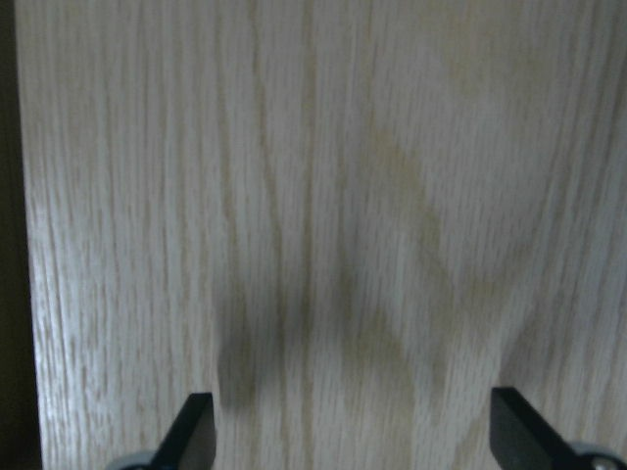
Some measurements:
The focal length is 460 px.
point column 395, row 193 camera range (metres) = 0.153
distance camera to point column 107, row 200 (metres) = 0.155
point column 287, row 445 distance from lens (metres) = 0.171
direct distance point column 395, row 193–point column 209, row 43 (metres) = 0.078
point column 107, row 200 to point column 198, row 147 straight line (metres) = 0.036
